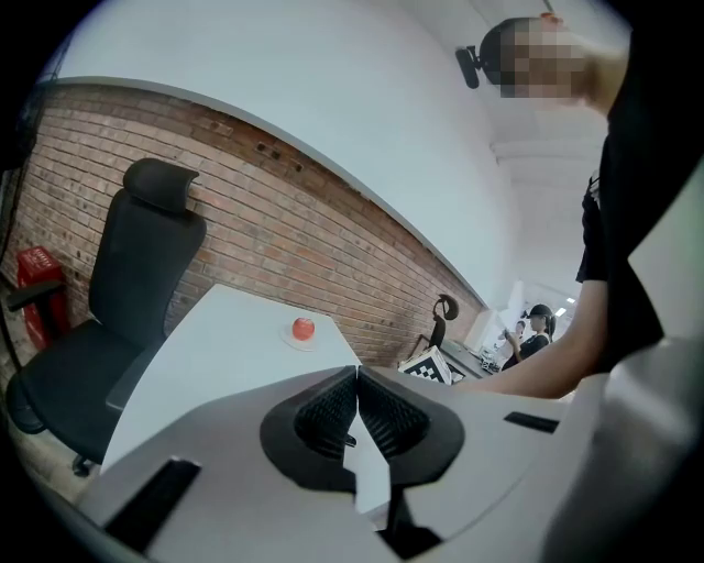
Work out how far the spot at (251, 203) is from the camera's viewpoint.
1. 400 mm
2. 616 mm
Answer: 2
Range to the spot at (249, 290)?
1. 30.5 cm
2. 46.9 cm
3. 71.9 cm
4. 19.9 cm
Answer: 3
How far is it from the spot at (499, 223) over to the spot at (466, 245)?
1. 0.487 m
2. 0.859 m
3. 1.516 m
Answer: 2
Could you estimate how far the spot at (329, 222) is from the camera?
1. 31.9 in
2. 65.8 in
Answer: 1
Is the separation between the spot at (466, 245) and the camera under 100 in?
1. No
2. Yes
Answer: 2
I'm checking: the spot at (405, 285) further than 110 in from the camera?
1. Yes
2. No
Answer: 2
